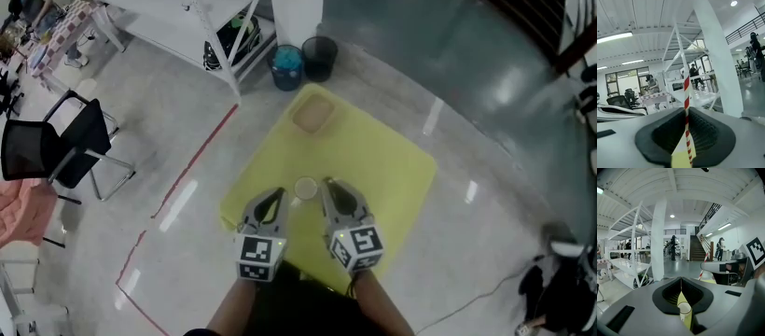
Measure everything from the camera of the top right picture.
**Question:** Quick one: the spot at pixel (661,37) or the spot at pixel (617,79), which is farther out from the camera?
**Answer:** the spot at pixel (617,79)

**Question:** what depth is the spot at pixel (647,77) at
Measure in feet. A rough figure will do. Spell it out.
**Answer:** ten feet

**Question:** Tell me how far into the scene the spot at pixel (656,91) sits, measured from the camera. Measure in feet. A rough figure will do. Spell it out.
**Answer:** nine feet

**Question:** Depth reading at the spot at pixel (637,15) in feet? A rough figure will do. Spell it out.
**Answer:** five feet

**Question:** What is the depth value of the spot at pixel (654,91) in feet? A rough figure will do. Spell it out.
**Answer:** nine feet

**Question:** Tell me the distance from the viewpoint to the spot at pixel (709,84). Measure in feet. A rough figure will do. Spell it out.
**Answer:** fourteen feet

